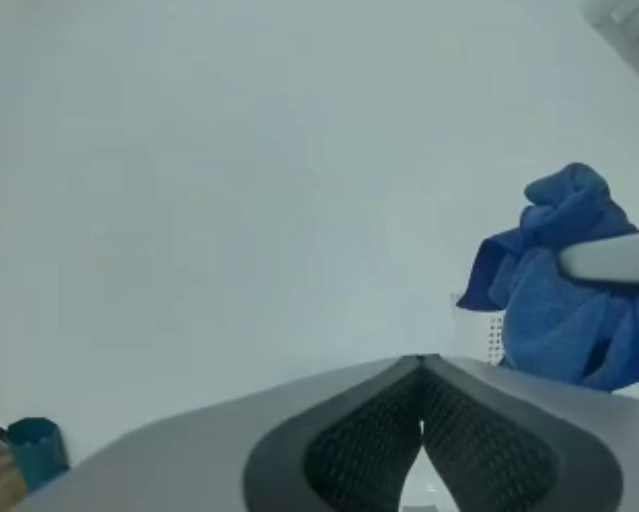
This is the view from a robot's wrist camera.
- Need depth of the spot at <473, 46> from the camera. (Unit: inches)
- 28.8 in.
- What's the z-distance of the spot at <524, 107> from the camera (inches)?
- 28.2 in.
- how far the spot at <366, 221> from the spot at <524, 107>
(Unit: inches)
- 23.6 in.
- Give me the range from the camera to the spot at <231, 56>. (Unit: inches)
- 34.2 in.
